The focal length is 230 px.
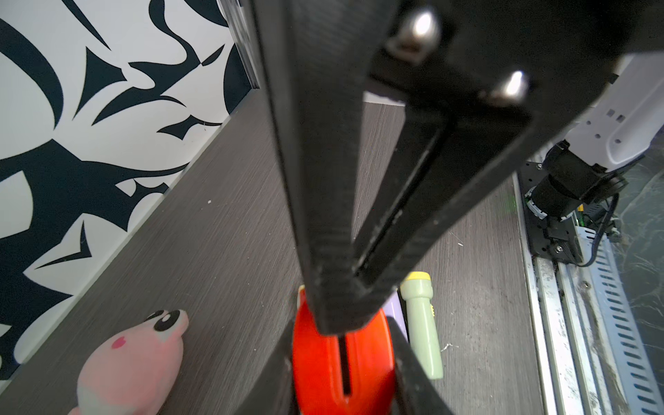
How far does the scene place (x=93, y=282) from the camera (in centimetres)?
42.4

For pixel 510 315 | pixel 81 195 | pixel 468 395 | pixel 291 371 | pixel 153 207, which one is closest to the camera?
pixel 291 371

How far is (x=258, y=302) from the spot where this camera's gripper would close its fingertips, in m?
0.327

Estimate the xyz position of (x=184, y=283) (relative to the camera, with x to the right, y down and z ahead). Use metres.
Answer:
(-0.270, 0.138, 0.407)

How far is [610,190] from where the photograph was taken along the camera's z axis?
312 millimetres

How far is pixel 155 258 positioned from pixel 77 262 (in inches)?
4.67

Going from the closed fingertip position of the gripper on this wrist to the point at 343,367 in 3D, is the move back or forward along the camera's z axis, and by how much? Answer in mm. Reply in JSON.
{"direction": "back", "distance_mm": 26}

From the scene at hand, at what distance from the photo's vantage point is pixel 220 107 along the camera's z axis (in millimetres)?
679

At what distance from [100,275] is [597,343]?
31.54 inches

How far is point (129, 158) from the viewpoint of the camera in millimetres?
470

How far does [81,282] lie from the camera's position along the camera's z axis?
41.7 centimetres

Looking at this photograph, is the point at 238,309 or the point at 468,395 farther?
the point at 238,309

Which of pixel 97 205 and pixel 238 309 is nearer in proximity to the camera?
pixel 238 309

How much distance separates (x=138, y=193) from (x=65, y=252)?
0.480ft

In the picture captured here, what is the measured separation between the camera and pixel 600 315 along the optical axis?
33.3 centimetres

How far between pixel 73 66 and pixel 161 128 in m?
0.161

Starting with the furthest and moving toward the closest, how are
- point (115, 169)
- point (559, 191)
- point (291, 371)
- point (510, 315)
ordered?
point (115, 169) → point (559, 191) → point (510, 315) → point (291, 371)

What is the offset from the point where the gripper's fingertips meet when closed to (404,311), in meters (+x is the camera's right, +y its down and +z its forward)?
(0.097, 0.103, 0.246)

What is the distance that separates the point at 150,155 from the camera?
51.1 centimetres

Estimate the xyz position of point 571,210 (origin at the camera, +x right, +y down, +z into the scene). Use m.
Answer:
(0.384, 0.018, 0.382)

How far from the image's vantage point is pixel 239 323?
36.1cm

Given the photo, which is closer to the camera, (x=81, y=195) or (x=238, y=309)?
(x=238, y=309)

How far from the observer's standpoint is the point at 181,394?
317 millimetres

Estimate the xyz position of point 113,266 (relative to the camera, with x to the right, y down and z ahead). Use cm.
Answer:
(-42.1, 11.7, 43.4)

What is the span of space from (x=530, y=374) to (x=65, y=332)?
2.290 ft

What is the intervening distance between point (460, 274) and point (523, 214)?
17.6 centimetres

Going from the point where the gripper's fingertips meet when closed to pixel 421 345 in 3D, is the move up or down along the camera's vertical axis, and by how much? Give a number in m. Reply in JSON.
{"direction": "down", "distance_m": 0.127}
